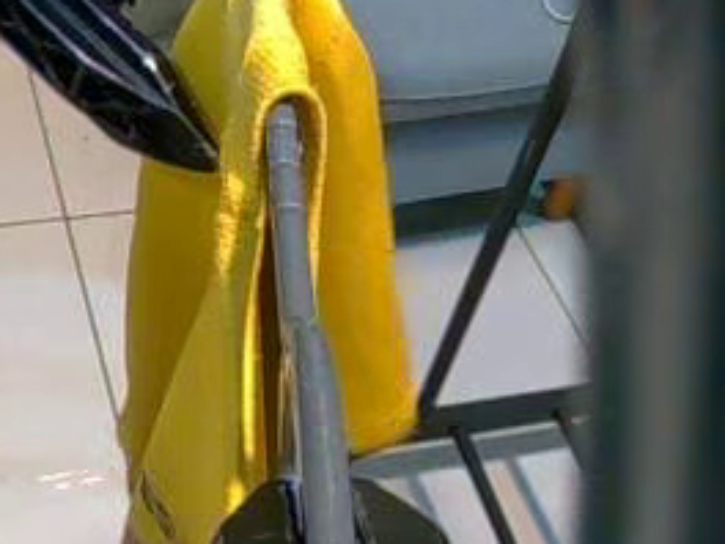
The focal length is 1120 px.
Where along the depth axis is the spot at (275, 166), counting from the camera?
0.154 metres

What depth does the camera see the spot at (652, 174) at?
0.064 metres

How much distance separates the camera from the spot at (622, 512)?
0.066 metres

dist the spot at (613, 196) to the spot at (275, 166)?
0.091 metres

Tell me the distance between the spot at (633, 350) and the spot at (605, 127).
0.013 metres

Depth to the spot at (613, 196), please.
0.067 metres

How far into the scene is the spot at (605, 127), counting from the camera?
0.067 metres

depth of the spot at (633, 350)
0.065 metres

